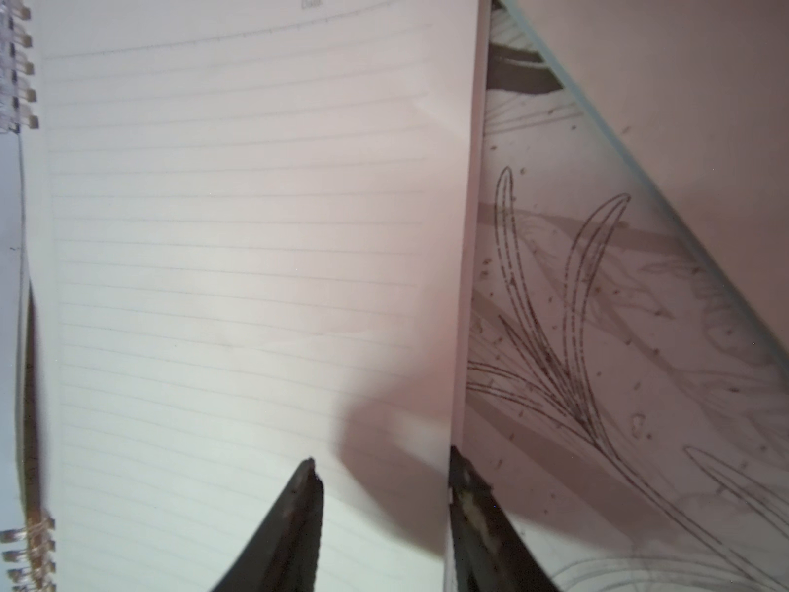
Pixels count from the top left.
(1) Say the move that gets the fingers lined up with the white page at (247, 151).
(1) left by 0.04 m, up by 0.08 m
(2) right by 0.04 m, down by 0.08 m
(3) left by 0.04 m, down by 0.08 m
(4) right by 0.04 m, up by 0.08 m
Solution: 1
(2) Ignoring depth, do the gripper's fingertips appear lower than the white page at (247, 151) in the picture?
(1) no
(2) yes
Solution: 2
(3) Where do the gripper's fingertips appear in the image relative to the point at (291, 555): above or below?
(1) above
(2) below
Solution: 1
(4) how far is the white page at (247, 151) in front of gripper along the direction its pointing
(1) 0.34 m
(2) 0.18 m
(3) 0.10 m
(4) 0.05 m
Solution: 4
